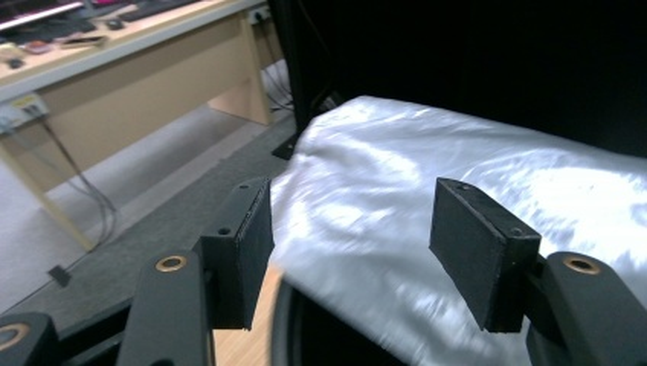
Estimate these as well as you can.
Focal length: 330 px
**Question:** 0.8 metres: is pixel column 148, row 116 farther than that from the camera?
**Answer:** Yes

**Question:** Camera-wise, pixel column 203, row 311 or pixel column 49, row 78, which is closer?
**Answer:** pixel column 203, row 311

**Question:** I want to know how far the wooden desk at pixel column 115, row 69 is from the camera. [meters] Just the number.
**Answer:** 1.31

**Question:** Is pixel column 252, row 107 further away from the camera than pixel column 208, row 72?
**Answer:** Yes

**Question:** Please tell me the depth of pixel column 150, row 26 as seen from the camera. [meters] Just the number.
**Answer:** 1.38

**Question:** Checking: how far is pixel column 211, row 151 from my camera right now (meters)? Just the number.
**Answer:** 1.95

